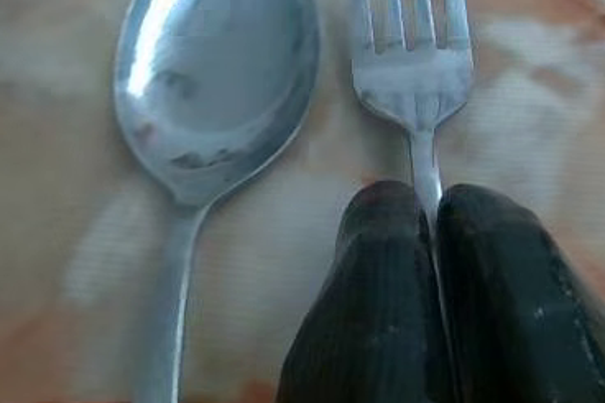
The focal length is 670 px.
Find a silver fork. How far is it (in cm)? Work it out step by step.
Position in the image: (415, 86)
Opposite edges: (351, 54), (470, 49)
Size in the image = √((470 − 351)² + (54 − 49)²) = 119 px
Physical size ≈ 2.4 cm
Depth = focal length × physical size ÷ size in the image = 670 × 2.4 ÷ 119 = 13.5 cm
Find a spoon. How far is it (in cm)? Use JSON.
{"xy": [217, 48], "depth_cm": 13.1}
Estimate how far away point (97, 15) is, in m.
0.16
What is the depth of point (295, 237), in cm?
11.6
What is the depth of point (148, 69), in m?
0.13
